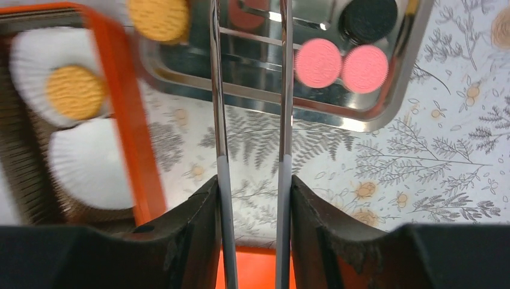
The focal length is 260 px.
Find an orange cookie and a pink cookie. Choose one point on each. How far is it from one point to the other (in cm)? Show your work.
Orange cookie: at (75, 87), depth ~ 23.0 cm
Pink cookie: at (317, 62), depth ~ 24.3 cm
Offset across the image ~ 22.1 cm
Depth offset = 24.3 - 23.0 = 1.3 cm
Total distance = sqrt(offset across the image**2 + depth offset**2) = sqrt(22.1**2 + 1.3**2) = 22.1 cm
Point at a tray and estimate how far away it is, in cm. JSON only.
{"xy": [174, 65], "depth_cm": 24.5}
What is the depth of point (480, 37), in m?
0.25
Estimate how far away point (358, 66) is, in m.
0.24
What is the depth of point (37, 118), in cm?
23.9
